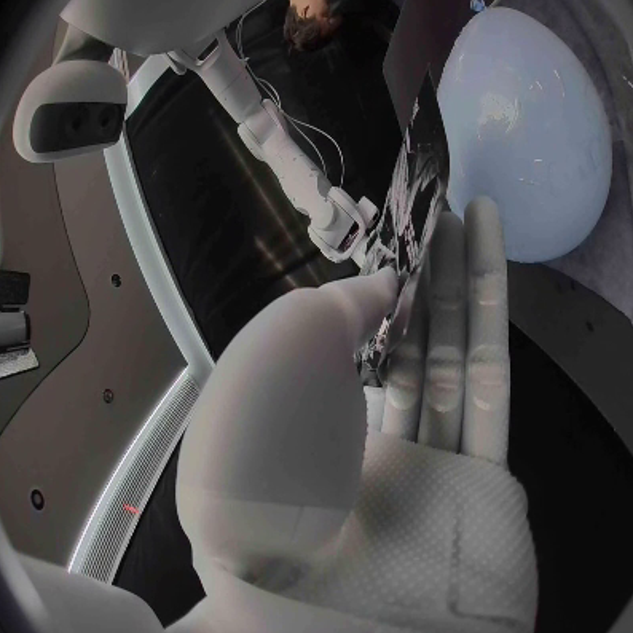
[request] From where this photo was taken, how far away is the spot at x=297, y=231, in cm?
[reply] 135.9 centimetres
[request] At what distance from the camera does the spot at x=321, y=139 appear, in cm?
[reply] 112.3 centimetres
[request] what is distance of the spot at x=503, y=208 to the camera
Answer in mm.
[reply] 113 millimetres
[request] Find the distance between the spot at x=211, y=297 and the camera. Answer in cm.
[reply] 146.1 centimetres
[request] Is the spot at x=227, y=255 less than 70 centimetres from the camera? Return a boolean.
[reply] false
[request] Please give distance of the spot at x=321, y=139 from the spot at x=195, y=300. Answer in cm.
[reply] 120.4 centimetres
